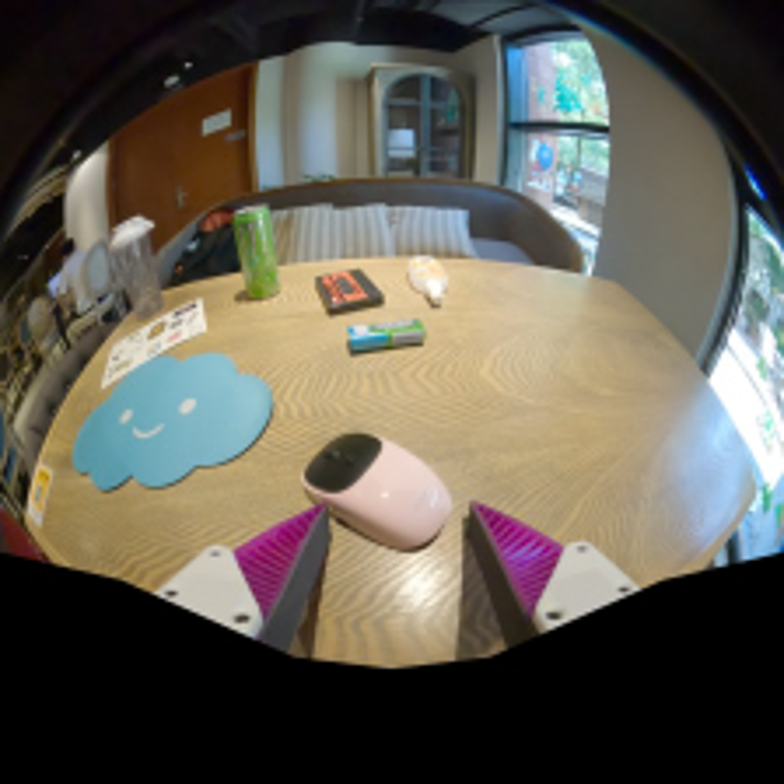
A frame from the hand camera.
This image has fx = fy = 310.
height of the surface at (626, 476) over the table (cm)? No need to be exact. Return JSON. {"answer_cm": 0}
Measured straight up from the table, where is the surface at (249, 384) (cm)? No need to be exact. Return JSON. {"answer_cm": 0}
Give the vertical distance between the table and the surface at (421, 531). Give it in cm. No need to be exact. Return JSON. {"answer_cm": 2}
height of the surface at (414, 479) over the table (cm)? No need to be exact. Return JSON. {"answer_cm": 3}
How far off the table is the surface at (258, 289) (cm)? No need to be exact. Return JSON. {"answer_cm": 2}
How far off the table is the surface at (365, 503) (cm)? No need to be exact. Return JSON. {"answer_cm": 3}
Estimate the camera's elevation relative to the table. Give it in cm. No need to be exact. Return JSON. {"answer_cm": 20}
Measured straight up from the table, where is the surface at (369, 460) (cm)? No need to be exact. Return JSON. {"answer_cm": 3}
